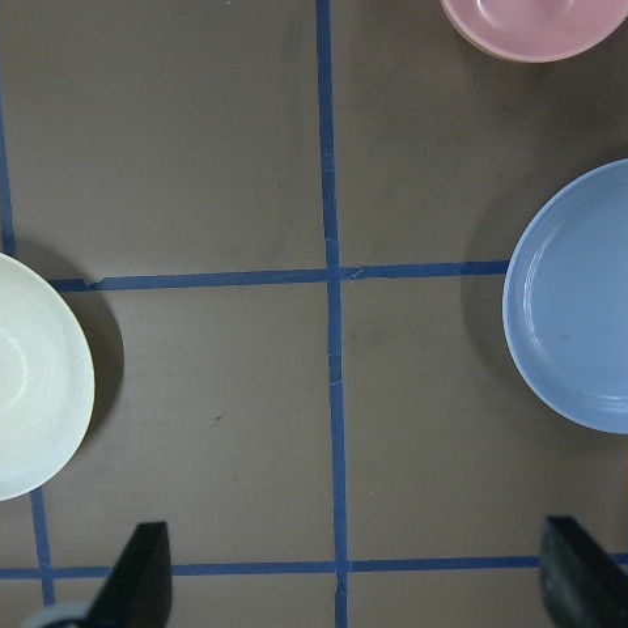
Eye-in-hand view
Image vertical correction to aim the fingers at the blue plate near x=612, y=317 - Up.
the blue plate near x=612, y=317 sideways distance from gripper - 8.6 inches to the right.
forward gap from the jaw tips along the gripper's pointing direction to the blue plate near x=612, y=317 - 11.9 inches.
